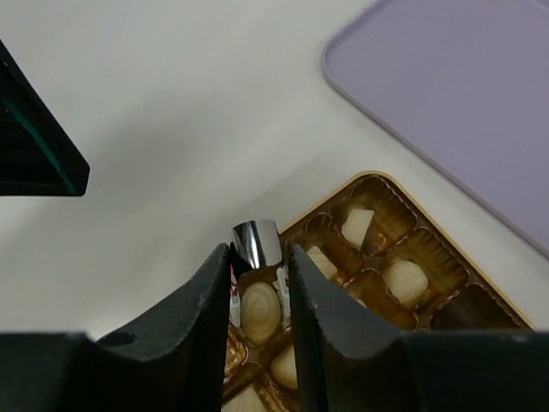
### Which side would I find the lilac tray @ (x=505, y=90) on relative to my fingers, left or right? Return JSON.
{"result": "right"}

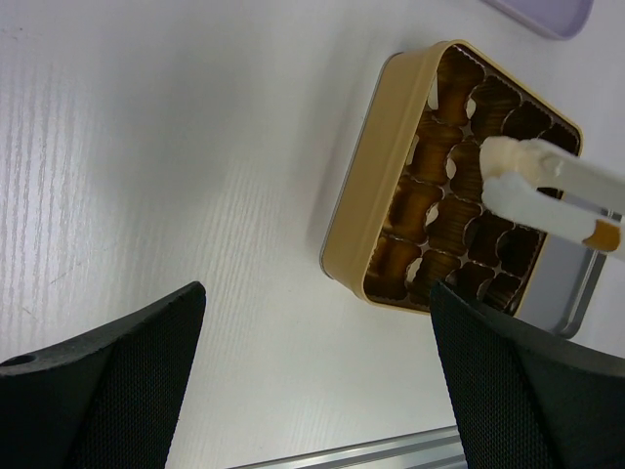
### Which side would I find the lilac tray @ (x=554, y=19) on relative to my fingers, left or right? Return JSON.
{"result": "right"}

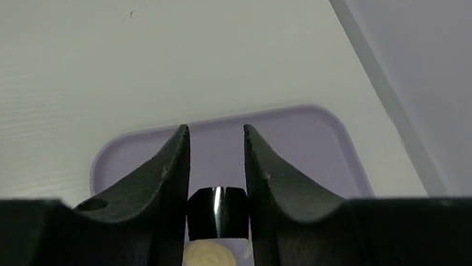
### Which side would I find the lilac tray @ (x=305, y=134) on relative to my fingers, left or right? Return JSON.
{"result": "right"}

